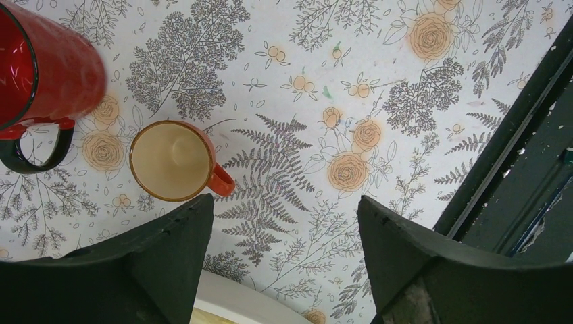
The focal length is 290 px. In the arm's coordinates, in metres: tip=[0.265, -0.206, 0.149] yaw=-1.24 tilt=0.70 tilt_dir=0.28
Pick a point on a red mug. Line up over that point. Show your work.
Red mug: pixel (53, 72)
Going straight down, the gripper lands at: (279, 160)
Error right in the image ≈ -0.152 m
Error up in the image ≈ 0.070 m
Image right, in the arm's axes = (cos(yaw), sin(yaw)) = (cos(-1.24), sin(-1.24)) = (0.325, -0.946)
Image up, in the arm's axes = (-sin(yaw), cos(yaw)) = (0.946, 0.325)
Move = error right × image right + error up × image up = -0.152 × (0.325, -0.946) + 0.070 × (0.946, 0.325) = (0.017, 0.167) m
Goal = tip + move = (0.265, -0.206) + (0.017, 0.167) = (0.282, -0.039) m
Distance to move = √(0.017² + 0.167²) = 0.168 m
Already lined up (within 0.02 m)? 0.168 ≥ 0.02, so no
